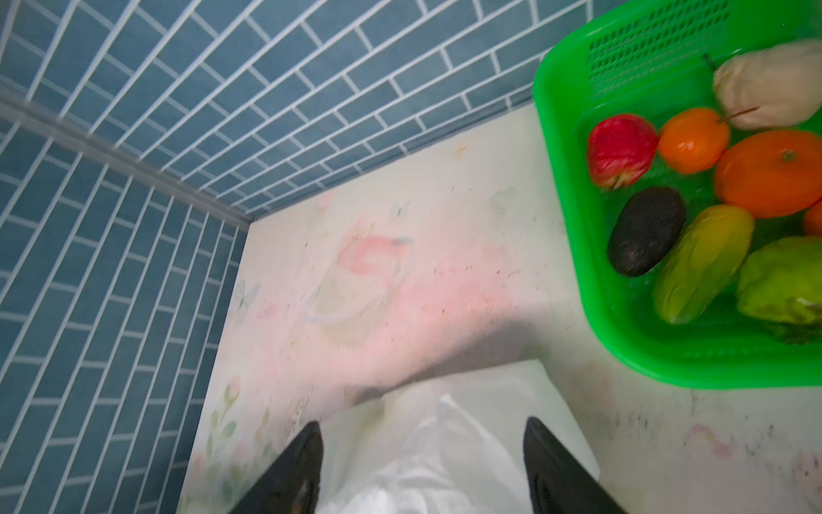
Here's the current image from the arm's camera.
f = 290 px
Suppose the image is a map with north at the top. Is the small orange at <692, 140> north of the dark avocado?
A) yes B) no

A

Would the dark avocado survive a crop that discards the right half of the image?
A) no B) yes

A

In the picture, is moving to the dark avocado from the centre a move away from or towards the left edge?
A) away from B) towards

A

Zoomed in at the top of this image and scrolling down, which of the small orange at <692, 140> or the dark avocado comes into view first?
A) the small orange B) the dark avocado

A

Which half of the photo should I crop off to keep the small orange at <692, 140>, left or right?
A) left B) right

A

